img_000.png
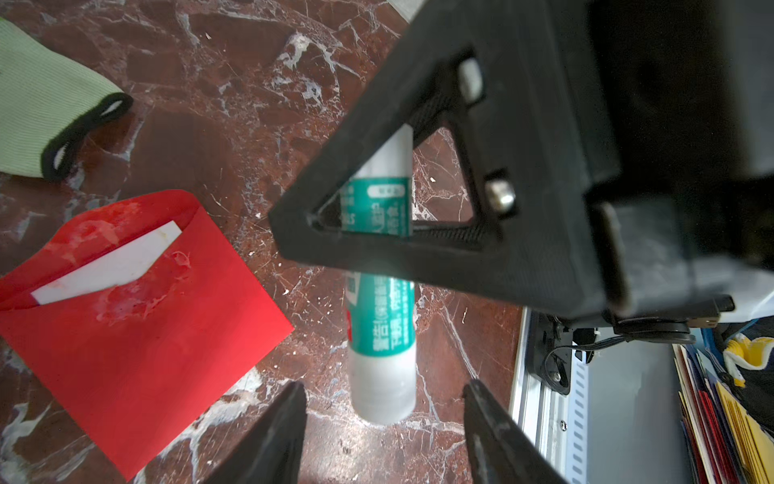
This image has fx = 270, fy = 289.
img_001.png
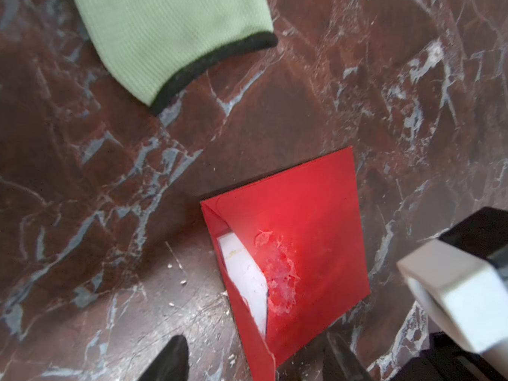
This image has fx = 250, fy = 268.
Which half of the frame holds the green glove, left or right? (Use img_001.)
left
